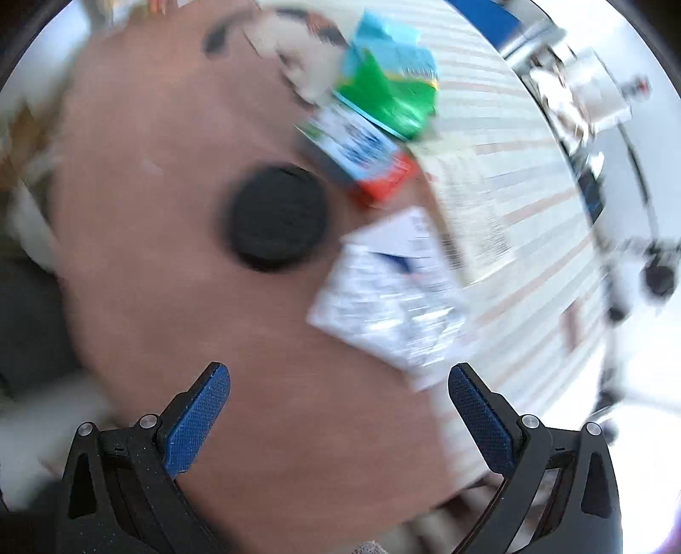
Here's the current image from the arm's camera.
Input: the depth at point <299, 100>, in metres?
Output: That's 0.190 metres.
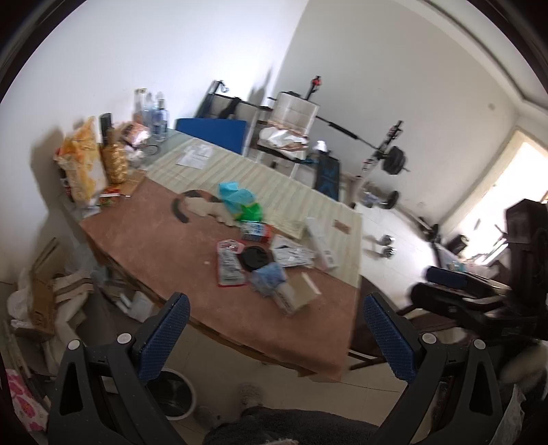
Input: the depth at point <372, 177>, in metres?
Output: That's 2.563 metres.
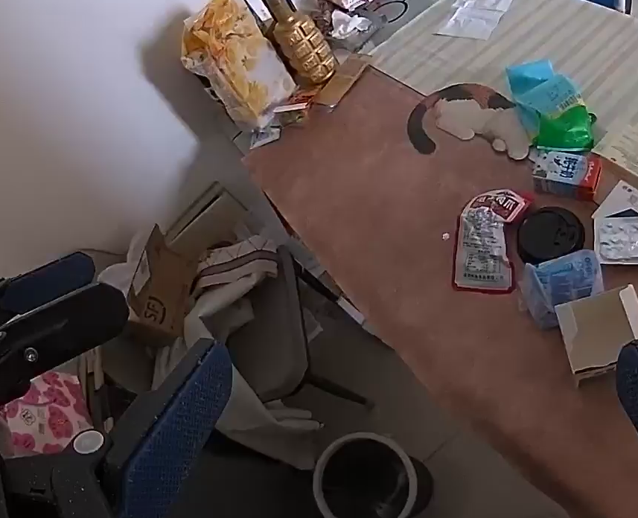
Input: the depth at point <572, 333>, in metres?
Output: That's 0.388 metres.
